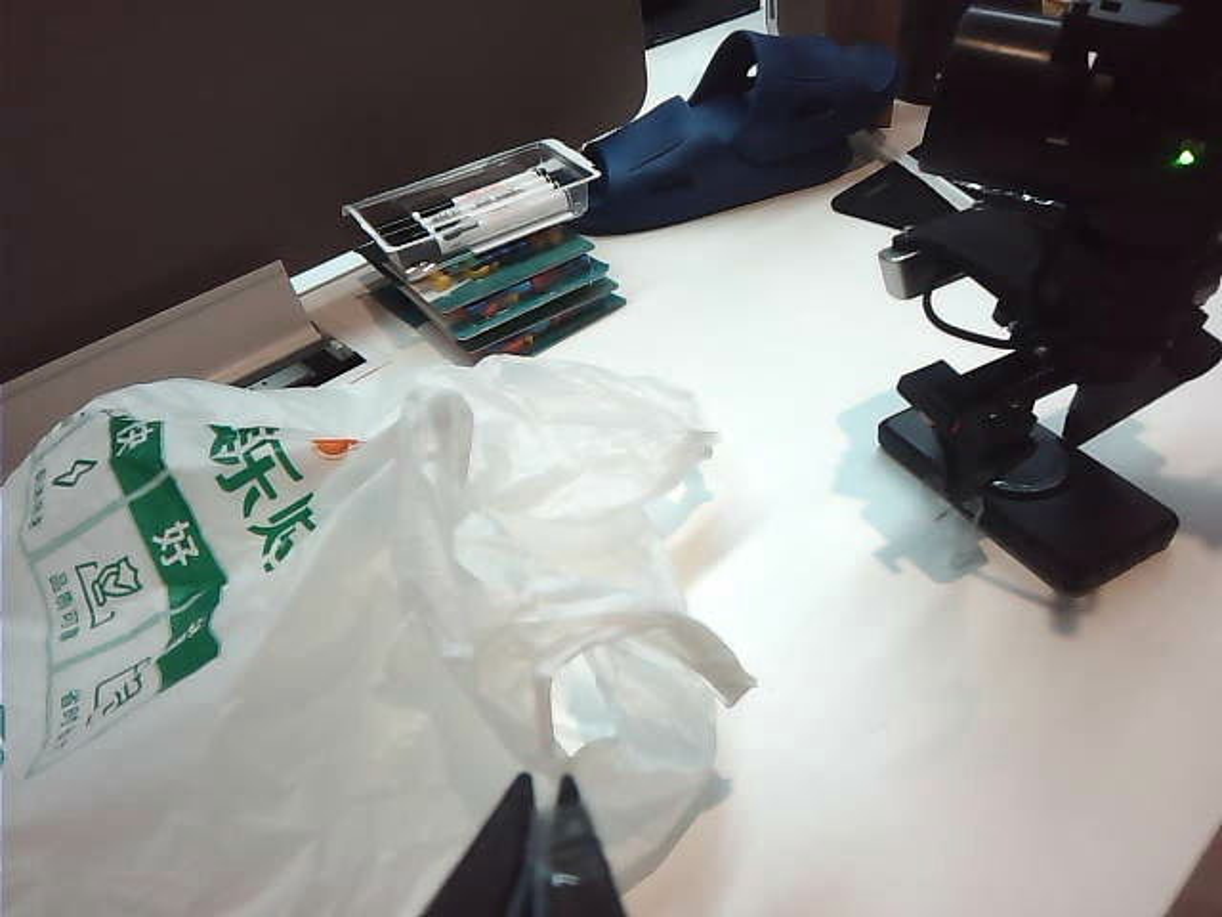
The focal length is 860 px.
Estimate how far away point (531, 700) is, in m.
0.246
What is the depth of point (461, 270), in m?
0.627
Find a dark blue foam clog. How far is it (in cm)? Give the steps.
Location: (736, 119)
Edges: (714, 53), (755, 201)
Size in pixels = sqrt((755 - 714)^2 + (201 - 53)^2) = 154 px
Real size: about 13.2 cm
Distance from the camera = focal length * real size / size in pixels = 860 * 13.2 / 154 = 73.7 cm
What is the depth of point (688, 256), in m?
0.698
